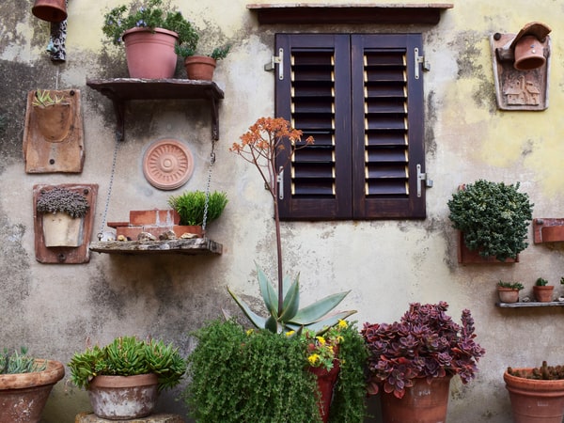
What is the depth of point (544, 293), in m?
5.219
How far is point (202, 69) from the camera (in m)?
5.152
